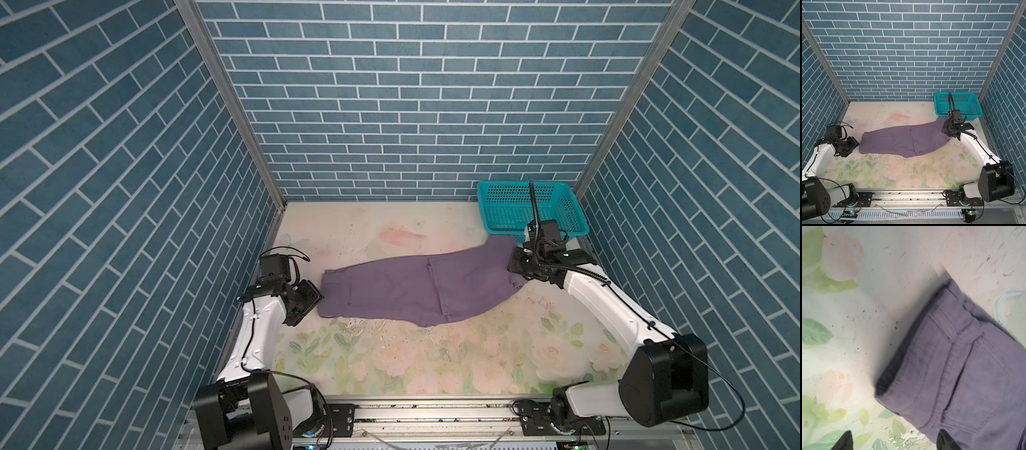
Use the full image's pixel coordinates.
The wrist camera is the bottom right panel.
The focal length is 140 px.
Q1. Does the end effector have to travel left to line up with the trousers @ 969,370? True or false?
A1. false

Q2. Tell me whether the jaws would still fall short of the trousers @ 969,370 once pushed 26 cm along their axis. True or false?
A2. false

